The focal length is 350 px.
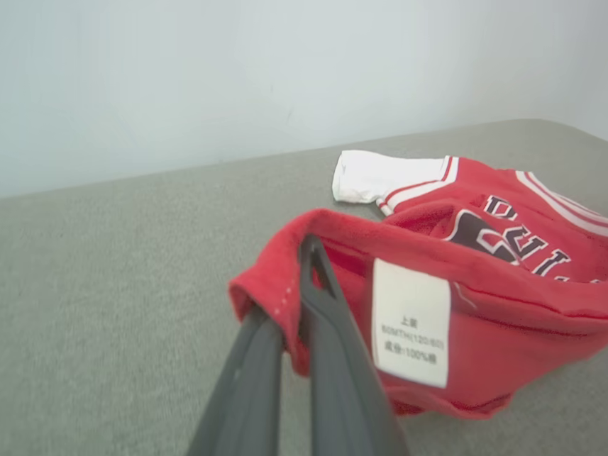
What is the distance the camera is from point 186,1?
1.385 feet

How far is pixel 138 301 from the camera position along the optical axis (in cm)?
21.2

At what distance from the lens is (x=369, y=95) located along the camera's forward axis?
60.2cm

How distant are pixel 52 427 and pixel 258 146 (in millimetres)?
477

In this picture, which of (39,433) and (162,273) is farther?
(162,273)

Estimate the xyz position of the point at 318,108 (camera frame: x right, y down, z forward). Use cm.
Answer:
(2.5, -20.0, 57.6)

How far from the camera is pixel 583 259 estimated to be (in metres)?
0.269

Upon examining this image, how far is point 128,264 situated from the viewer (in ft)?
0.780

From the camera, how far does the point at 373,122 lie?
2.084 feet

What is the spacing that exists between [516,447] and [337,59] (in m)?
0.536

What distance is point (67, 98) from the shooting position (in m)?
0.420

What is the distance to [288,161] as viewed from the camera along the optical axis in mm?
395

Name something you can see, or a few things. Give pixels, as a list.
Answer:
- garment [511,278]

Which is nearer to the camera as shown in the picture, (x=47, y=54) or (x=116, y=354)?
(x=116, y=354)

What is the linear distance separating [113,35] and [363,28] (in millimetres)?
358

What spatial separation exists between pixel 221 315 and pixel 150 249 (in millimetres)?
87

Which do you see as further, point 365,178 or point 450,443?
point 365,178

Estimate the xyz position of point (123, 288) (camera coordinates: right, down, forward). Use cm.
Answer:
(-11.9, 4.0, 21.9)
